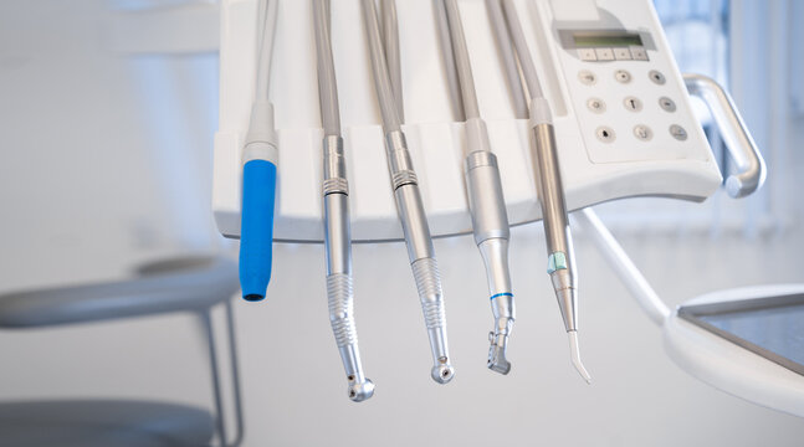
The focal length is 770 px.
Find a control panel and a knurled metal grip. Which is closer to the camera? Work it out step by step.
Control panel: at (626, 91), depth ≈ 56.7 cm
Knurled metal grip: at (341, 308), depth ≈ 41.4 cm
Depths: 41.4 < 56.7
Closer: knurled metal grip
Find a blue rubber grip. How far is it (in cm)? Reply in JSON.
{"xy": [256, 227], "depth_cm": 43.4}
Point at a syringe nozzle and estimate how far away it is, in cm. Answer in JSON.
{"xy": [577, 356], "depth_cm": 44.4}
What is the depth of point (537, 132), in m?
0.517
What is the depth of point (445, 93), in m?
0.555
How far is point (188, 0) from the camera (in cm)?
73.1
